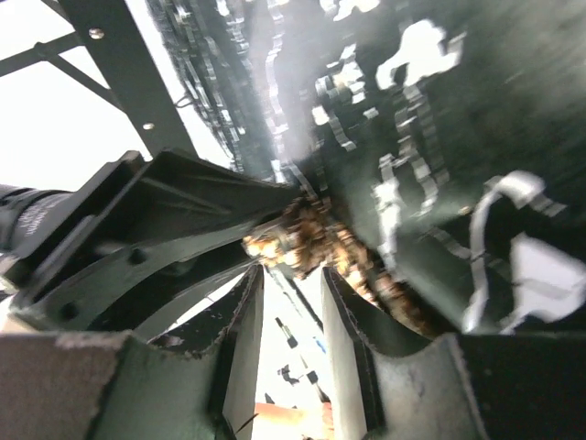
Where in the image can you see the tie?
(311, 237)

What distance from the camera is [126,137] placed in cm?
38.0

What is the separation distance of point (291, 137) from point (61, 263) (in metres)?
0.111

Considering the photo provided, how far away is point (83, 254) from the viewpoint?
15.6 cm

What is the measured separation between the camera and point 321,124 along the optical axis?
0.122 m

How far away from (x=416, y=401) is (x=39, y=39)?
383 mm

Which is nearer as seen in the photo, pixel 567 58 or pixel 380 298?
pixel 567 58

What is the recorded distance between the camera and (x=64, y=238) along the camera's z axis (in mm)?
161

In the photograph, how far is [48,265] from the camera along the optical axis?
0.493 ft

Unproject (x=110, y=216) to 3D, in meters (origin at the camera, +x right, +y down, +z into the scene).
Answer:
(-0.087, -0.003, 0.166)

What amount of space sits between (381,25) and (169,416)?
0.078m

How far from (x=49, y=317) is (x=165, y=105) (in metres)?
0.289

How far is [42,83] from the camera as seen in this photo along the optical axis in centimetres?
31.3

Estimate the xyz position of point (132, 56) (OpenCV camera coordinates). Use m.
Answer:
(-0.154, -0.156, 0.332)

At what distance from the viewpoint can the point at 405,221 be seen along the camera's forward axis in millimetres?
103

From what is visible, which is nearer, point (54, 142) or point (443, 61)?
point (443, 61)

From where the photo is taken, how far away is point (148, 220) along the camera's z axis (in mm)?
178

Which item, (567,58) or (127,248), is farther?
(127,248)
